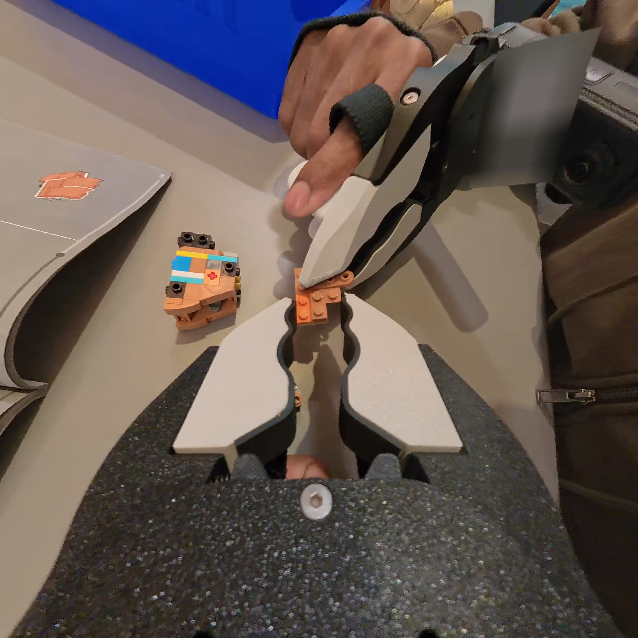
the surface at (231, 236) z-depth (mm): 197
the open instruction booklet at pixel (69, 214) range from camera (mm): 152
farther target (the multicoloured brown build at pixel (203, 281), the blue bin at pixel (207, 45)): blue bin
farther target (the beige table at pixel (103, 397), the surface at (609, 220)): surface at (609, 220)
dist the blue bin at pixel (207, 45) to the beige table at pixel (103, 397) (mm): 281
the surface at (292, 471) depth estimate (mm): 148
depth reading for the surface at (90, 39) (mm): 238
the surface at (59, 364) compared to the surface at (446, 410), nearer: surface at (446, 410)
